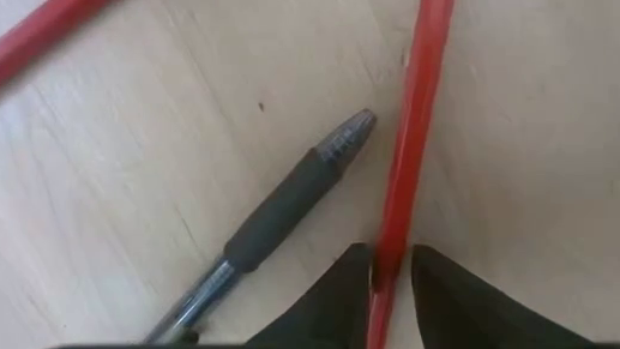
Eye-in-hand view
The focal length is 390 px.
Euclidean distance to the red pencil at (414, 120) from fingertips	0.041 m.
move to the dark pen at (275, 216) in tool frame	Left: 0.032 m, then up: 0.014 m, then forward: 0.005 m.
